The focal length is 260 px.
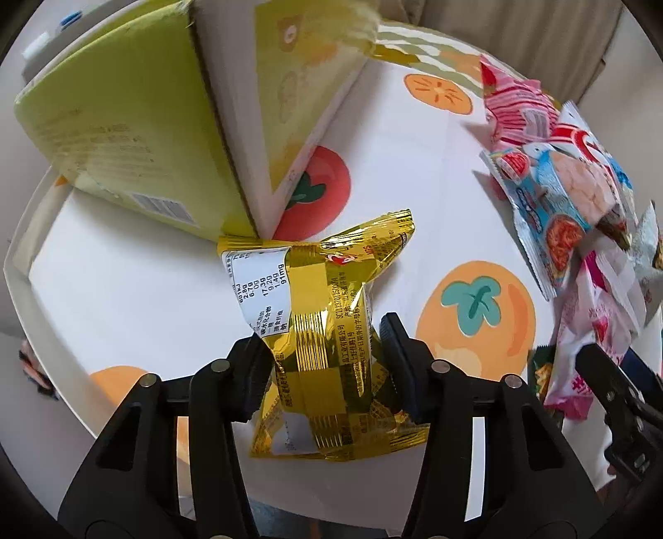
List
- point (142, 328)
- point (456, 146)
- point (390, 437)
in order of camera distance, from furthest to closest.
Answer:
1. point (456, 146)
2. point (142, 328)
3. point (390, 437)

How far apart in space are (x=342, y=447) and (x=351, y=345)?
46 mm

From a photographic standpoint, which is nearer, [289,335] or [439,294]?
[289,335]

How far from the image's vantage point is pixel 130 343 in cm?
11.2

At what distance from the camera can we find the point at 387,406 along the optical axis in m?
0.086

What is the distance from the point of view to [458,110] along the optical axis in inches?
8.63

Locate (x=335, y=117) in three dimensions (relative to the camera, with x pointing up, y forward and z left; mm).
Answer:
(121, 201, -3)

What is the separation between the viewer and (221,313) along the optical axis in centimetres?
12.9

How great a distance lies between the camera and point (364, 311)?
96 millimetres

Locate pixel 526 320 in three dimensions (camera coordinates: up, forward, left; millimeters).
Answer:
(-46, 138, -138)

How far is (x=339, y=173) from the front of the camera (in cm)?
17.5

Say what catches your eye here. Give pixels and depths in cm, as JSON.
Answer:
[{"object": "bench", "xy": [133, 299], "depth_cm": 12.3}]

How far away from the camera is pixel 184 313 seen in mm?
125

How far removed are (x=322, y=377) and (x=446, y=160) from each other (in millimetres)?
189

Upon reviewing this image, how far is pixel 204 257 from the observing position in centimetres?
13.9

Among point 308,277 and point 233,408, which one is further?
point 308,277

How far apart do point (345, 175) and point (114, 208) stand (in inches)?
7.38

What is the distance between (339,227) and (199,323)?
10.1 cm
